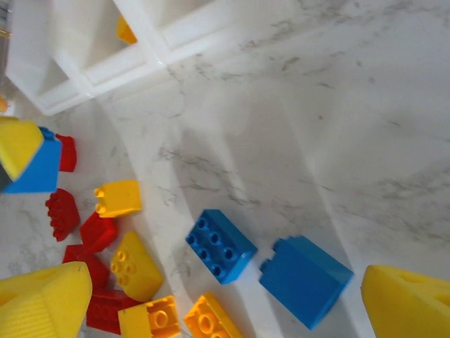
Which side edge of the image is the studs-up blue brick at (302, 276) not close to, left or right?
left

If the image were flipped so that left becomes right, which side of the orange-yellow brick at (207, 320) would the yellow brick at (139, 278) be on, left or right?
right

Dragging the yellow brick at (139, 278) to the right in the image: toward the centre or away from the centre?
toward the centre

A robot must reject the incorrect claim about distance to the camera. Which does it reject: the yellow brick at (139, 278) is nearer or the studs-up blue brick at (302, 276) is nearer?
the yellow brick is nearer

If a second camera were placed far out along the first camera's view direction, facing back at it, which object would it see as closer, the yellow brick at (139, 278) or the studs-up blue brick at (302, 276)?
the yellow brick

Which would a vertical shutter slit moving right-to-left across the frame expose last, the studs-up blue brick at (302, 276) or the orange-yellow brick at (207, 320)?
the orange-yellow brick

